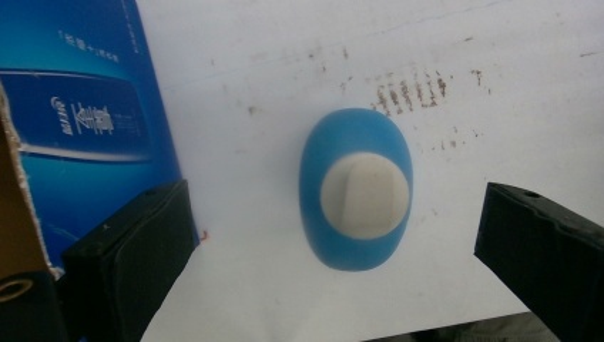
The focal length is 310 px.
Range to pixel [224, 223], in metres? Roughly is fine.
0.31 metres.
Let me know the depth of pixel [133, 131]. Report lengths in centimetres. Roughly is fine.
24 centimetres.
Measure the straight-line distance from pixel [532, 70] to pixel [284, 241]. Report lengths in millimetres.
285 millimetres.
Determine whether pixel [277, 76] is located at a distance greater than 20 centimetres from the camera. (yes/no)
Yes.
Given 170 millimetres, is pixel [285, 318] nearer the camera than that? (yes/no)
No.
